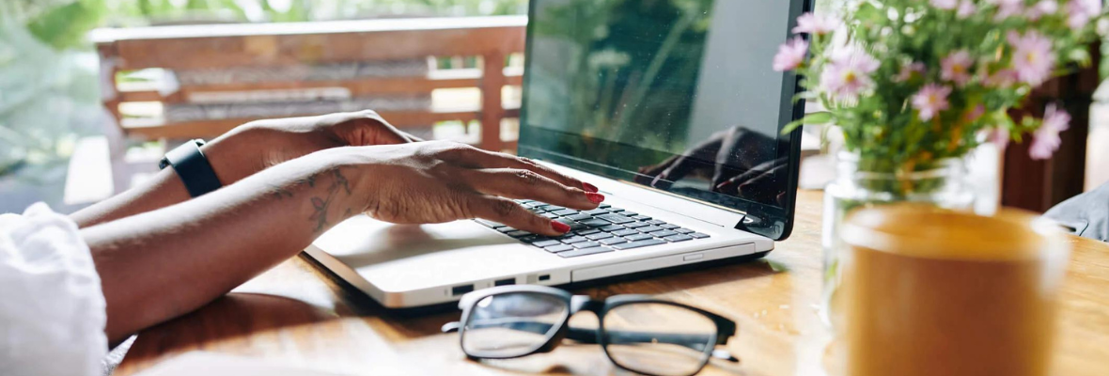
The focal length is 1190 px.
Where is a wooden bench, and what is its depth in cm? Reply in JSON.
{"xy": [318, 53], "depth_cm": 206.1}
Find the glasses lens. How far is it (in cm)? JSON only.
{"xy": [511, 324], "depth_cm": 61.3}
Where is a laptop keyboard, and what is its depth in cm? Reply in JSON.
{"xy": [597, 231], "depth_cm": 76.8}
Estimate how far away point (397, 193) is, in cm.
75.2
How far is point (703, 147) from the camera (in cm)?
83.0
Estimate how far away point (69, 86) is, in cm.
237.6
